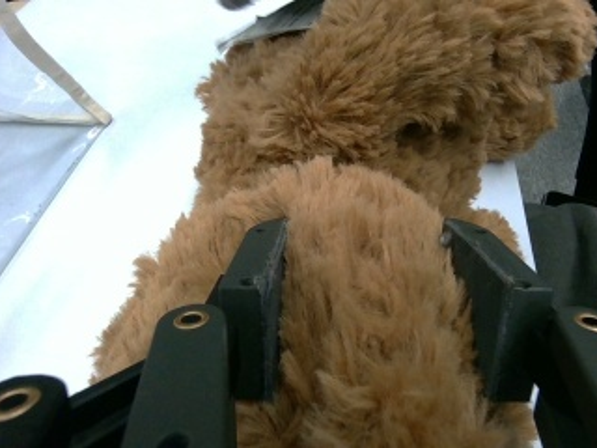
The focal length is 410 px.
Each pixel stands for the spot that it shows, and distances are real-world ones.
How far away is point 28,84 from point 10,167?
0.346 ft

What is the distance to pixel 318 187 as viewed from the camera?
13.6cm

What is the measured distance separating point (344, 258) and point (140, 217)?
0.201m

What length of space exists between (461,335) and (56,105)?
1.197ft

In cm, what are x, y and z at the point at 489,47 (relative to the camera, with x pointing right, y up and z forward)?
(8.4, 7.7, 17.1)

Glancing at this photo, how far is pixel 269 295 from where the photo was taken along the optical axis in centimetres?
8.2

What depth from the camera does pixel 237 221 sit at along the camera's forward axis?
0.440 feet

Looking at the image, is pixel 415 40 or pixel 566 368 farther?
pixel 415 40

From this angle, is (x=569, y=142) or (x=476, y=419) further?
(x=569, y=142)

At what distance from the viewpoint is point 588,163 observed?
420mm

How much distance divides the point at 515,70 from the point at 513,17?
23 millimetres

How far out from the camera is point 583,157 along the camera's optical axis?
16.74 inches

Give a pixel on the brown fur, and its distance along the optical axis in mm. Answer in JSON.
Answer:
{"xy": [364, 308], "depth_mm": 87}

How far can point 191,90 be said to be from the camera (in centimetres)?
33.8

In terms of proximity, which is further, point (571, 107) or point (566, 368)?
point (571, 107)

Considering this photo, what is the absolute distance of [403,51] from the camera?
0.540 feet

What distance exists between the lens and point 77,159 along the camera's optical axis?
0.305 metres

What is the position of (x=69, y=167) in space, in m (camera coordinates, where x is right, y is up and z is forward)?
(-0.162, 0.041, 0.301)
